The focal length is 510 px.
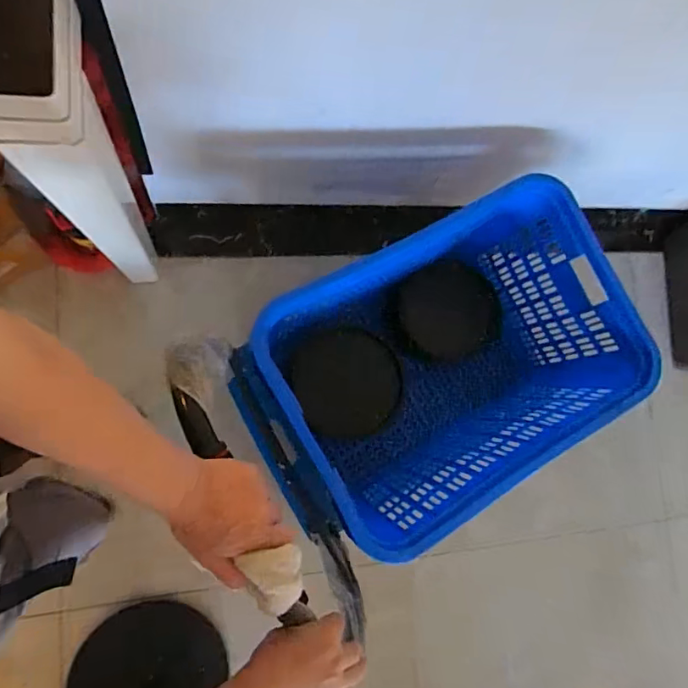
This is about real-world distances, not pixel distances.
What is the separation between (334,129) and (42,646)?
3.952 ft

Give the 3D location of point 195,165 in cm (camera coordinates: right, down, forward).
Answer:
(-29.3, -35.1, 100.6)

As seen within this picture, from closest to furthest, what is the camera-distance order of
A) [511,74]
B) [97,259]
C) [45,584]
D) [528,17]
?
1. [45,584]
2. [528,17]
3. [511,74]
4. [97,259]

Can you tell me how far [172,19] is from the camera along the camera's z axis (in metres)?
0.613

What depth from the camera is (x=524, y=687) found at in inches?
42.42

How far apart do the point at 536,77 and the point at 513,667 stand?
3.816 feet

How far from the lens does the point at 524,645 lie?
1.132 m

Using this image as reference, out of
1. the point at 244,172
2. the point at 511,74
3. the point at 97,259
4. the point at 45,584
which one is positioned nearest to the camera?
the point at 45,584

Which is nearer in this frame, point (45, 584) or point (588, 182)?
point (45, 584)

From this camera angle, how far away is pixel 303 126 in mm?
893

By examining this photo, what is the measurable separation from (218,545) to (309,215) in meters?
0.977

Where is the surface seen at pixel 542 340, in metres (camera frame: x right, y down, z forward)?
(0.452, -0.009, 1.161)

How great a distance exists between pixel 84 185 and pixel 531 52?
2.322ft

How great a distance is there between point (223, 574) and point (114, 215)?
659mm

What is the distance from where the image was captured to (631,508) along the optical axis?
4.202 feet

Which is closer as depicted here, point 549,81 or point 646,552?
point 549,81

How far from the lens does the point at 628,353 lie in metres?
1.006

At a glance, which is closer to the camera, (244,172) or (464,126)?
(464,126)

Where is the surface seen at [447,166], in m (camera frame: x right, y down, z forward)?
(0.219, -0.375, 1.077)

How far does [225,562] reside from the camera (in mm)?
454

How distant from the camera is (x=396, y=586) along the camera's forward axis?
126.0 centimetres

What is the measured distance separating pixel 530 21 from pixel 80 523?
926 millimetres

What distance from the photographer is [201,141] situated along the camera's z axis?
91.0cm
